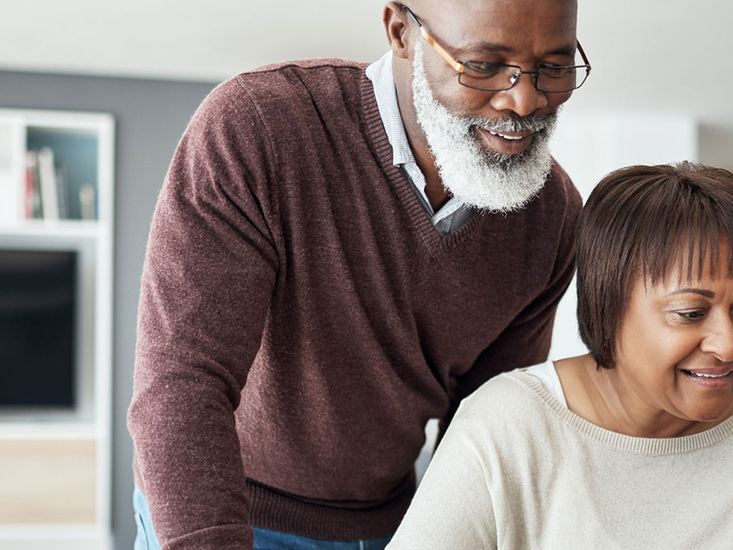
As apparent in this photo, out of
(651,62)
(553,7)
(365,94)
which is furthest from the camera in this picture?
(651,62)

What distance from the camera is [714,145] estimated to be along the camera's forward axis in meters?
7.28

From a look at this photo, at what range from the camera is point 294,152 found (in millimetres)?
1428

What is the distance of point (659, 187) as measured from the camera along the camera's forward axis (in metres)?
1.36

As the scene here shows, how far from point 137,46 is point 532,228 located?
3.84 metres

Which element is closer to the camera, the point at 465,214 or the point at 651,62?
the point at 465,214

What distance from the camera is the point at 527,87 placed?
1.25 meters

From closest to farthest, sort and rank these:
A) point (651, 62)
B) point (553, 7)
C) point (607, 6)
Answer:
point (553, 7) < point (607, 6) < point (651, 62)

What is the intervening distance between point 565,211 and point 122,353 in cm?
424

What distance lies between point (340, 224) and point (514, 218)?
0.80ft

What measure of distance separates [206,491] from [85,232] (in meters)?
4.53

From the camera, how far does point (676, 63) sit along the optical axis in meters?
5.14

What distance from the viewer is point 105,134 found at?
18.3 ft

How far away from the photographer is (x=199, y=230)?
130cm

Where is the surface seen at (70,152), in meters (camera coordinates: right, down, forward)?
(-1.39, -0.57, 5.79)

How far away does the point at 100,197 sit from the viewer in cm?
558

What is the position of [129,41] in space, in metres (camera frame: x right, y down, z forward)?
(-0.97, -0.96, 5.05)

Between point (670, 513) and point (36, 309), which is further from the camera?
point (36, 309)

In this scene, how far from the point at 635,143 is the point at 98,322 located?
297cm

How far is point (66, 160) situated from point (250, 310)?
4.70 m

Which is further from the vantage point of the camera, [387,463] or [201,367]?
[387,463]

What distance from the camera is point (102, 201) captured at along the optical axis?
5.57 metres

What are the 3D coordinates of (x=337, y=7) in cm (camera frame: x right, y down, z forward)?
(-10, -100, 451)
